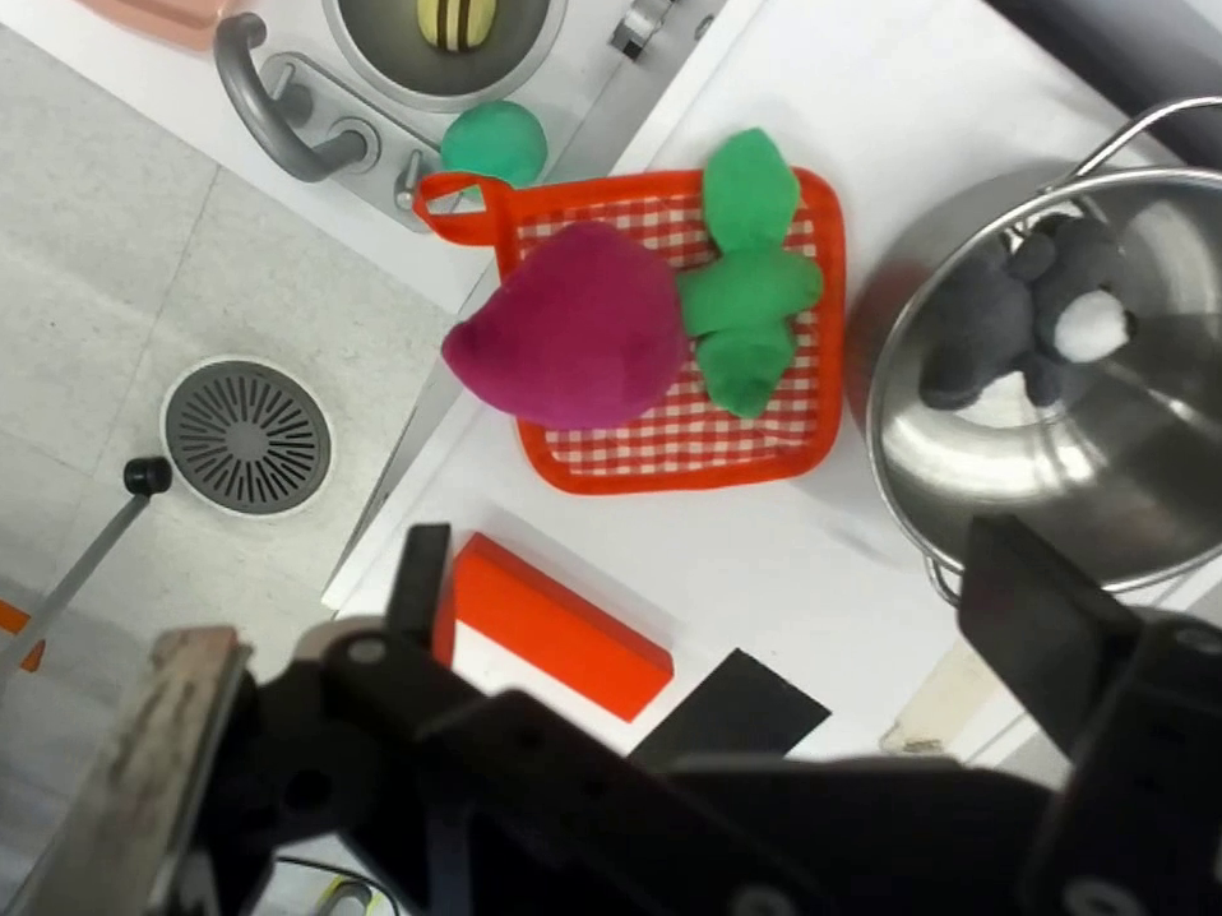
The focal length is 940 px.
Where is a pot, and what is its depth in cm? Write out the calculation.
Location: (1142, 471)
Opposite edges: (1023, 171), (1195, 567)
Apparent size = √((1195 − 1023)² + (567 − 171)²) = 432 px
Actual size ≈ 12.9 cm
Depth = focal length × actual size / apparent size = 940 × 12.9 / 432 = 28.1 cm
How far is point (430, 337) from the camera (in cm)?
123.7
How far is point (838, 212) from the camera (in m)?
0.290
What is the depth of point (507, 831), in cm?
8.6
